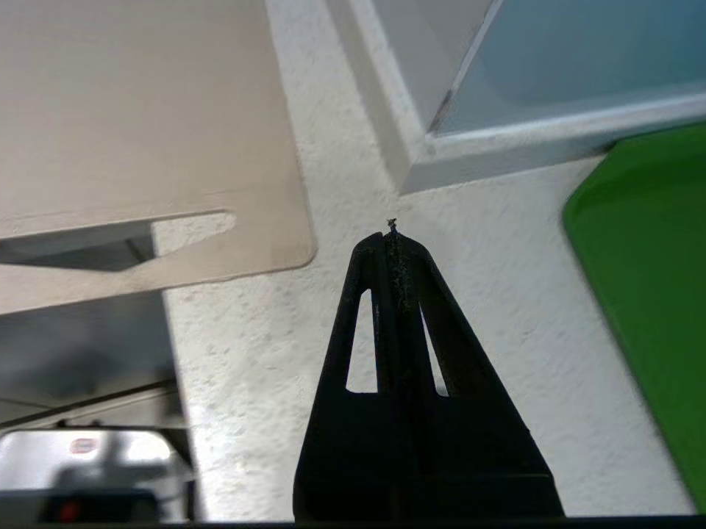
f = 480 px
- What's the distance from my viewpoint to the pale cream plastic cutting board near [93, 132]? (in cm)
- About 32.9 cm from the camera.
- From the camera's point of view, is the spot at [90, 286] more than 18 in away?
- no
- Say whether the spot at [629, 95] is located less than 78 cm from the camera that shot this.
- yes
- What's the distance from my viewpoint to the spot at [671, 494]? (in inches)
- Close to 12.0 in.
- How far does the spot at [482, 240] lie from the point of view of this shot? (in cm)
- That's 35.3 cm.
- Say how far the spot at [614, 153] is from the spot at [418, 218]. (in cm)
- About 16.7 cm apart.
